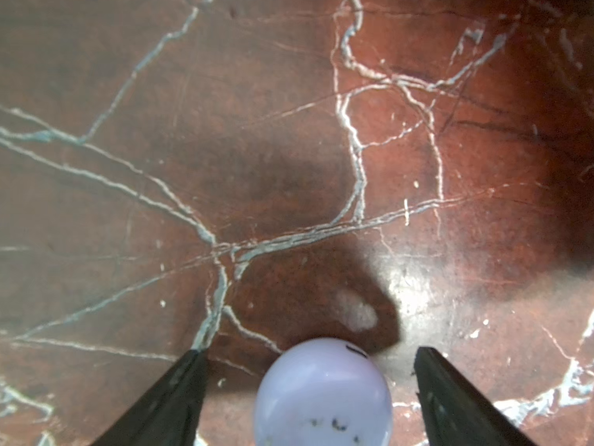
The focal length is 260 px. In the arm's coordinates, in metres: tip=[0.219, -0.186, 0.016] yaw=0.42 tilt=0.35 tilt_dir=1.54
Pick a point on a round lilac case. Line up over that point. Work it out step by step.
Round lilac case: at (322, 399)
Where the gripper would land: (310, 358)
Gap right in the image ≈ 0.002 m
Gap up in the image ≈ -0.003 m
Image right, in the arm's axes = (cos(yaw), sin(yaw)) = (cos(0.42), sin(0.42)) = (0.913, 0.408)
Image up, in the arm's axes = (-sin(yaw), cos(yaw)) = (-0.408, 0.913)
Move = gap right * image right + gap up * image up = 0.002 * (0.913, 0.408) + (-0.003) * (-0.408, 0.913) = (0.003, -0.002) m
New position = tip + move = (0.219, -0.186) + (0.003, -0.002) = (0.222, -0.188) m
Distance to move = sqrt(0.003^2 + (-0.002)^2) = 0.004 m
Lined up to begin with (within 0.02 m)? 0.004 < 0.02, so yes
